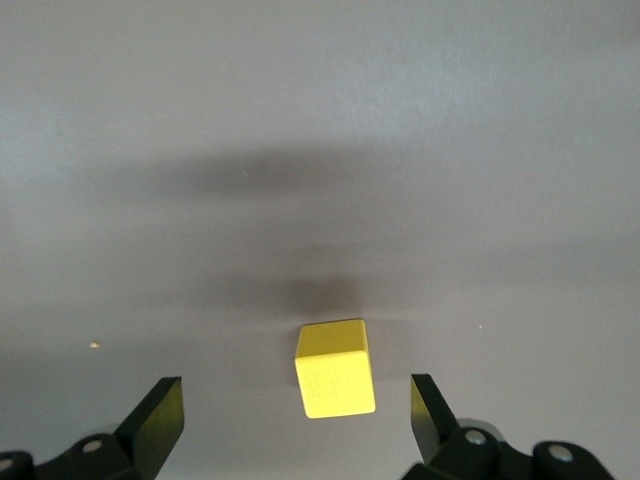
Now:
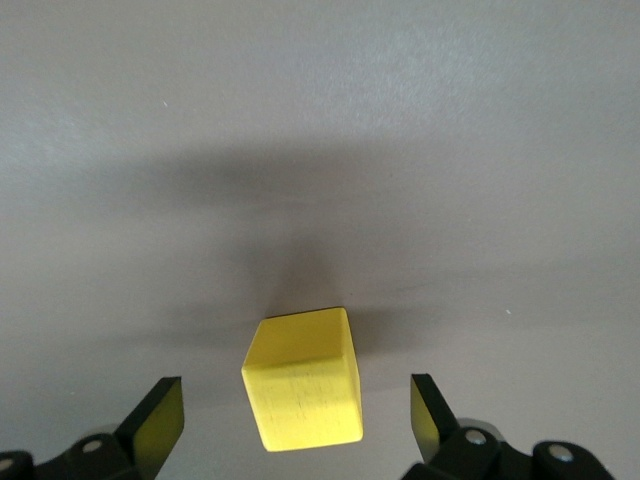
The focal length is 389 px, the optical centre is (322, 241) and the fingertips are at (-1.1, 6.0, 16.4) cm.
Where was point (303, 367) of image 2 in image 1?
[337, 359]
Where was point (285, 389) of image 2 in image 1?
[324, 374]
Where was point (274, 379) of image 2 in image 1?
[317, 367]
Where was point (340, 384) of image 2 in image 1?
[362, 371]
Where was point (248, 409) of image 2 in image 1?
[297, 388]
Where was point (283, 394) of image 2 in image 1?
[323, 378]
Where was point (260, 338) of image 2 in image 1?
[304, 337]
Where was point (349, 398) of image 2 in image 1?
[368, 380]
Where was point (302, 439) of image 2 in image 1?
[333, 410]
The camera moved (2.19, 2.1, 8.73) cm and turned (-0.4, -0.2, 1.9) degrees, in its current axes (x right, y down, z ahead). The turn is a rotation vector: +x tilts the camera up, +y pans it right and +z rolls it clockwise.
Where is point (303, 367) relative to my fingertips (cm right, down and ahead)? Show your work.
Same point in image 1: (337, 359)
Lens distortion: small
Without the rotation = (337, 359) rotated by (0.4, 0.2, -1.9) degrees = (342, 355)
Shift in x = 342 - 303 = 39 px
Pixels from centre = 342 - 322 = 20 px
Depth = (focal length * move right - pixels from centre * move ahead) / shift = (389 * 2.19 - 20 * 8.73) / 39 = (851.91 - 174.6) / 39 = 677.31 / 39 = 17.4 cm
Right of the camera = (x - centre x) * depth / focal length = (303 - 322) * 17.4 / 389 = -0.8 cm
Down from the camera = (y - centre y) * depth / focal length = (367 - 241) * 17.4 / 389 = 5.6 cm
From the fingertips = (right, down, depth) - fingertips = (-0.8, 5.6, 17.4) - (-1.1, 6.0, 16.4) = (0.3, -0.4, 1.0) cm
Between the fingers? maybe
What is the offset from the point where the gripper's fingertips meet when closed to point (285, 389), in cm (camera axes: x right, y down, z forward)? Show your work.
Same point in image 1: (324, 374)
Lens distortion: small
Without the rotation = (324, 374) rotated by (0.4, 0.2, -1.9) degrees = (330, 371)
Shift in x = 330 - 285 = 45 px
Pixels from centre = 330 - 322 = 8 px
Depth = (focal length * move right - pixels from centre * move ahead) / shift = (389 * 2.19 - 8 * 8.73) / 45 = (851.91 - 69.84) / 45 = 782.07 / 45 = 17.4 cm
Right of the camera = (x - centre x) * depth / focal length = (285 - 322) * 17.4 / 389 = -1.7 cm
Down from the camera = (y - centre y) * depth / focal length = (389 - 241) * 17.4 / 389 = 6.6 cm
From the fingertips = (right, down, depth) - fingertips = (-1.7, 6.6, 17.4) - (-1.1, 6.0, 16.4) = (-0.6, 0.6, 1.0) cm
Between the fingers? maybe
